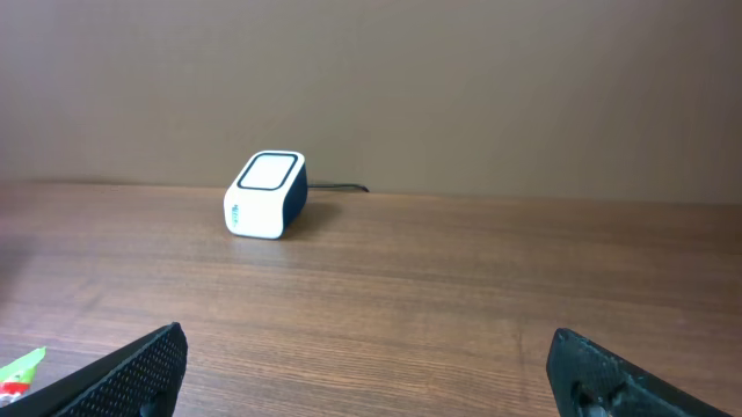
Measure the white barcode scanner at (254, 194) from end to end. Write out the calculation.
True size ≈ 11.2 cm
Endpoints: (225, 194), (306, 194)
Apparent size = 306 - 225 = 81 px
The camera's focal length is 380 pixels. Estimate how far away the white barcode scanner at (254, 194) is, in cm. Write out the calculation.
Distance = focal length × true size / apparent size = 380 × 11.2 / 81 = 52.5 cm
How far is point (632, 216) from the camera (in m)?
0.528
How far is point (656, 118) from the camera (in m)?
0.514
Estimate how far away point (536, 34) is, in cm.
49.4
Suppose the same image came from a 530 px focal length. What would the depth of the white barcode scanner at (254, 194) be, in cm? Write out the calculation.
Distance = focal length × true size / apparent size = 530 × 11.2 / 81 = 73.3 cm
